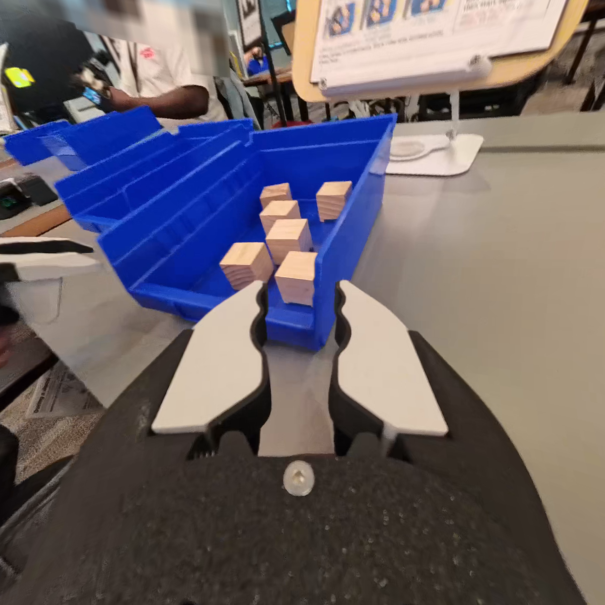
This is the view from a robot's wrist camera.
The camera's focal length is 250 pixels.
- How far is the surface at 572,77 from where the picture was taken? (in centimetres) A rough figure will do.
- 263cm
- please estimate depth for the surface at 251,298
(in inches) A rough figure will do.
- 4in
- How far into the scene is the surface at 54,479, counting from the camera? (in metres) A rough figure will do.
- 0.27m
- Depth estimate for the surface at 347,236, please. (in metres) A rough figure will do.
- 0.20m
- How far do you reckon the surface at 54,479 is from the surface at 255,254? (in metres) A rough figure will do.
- 0.32m
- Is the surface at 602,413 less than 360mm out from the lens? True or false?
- true
